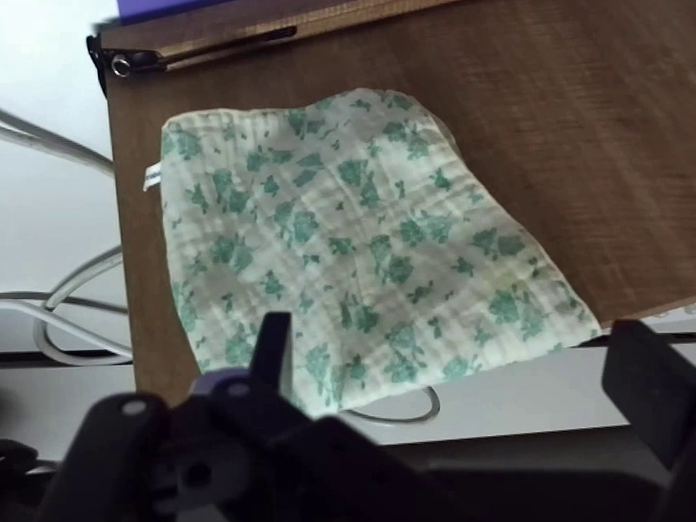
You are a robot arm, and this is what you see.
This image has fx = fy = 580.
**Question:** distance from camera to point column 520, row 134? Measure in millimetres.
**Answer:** 323 mm.

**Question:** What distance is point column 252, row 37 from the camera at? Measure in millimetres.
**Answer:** 356 mm.

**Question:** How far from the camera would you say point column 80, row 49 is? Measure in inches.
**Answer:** 15.1 in.

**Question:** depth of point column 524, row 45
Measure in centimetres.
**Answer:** 35.8 cm.

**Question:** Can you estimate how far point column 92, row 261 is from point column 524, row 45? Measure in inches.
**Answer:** 14.2 in.

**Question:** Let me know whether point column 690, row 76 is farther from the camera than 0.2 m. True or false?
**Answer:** True.

